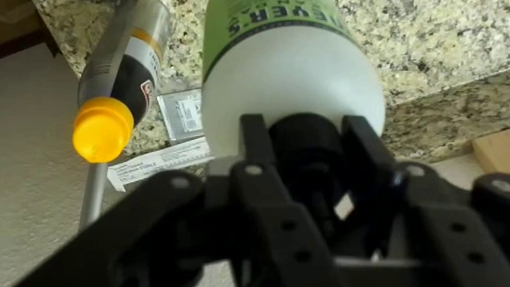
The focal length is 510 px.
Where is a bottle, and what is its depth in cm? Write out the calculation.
Position in the image: (121, 73)
Endpoints: (86, 63), (154, 97)
Span in pixels = √((154 - 86)² + (97 - 63)²) = 76 px
Real span ≈ 5.2 cm
Depth = focal length · real span / span in pixels = 510 · 5.2 / 76 = 34.9 cm
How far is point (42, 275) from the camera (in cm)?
9.0
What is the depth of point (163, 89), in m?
0.499
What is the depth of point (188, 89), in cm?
49.8
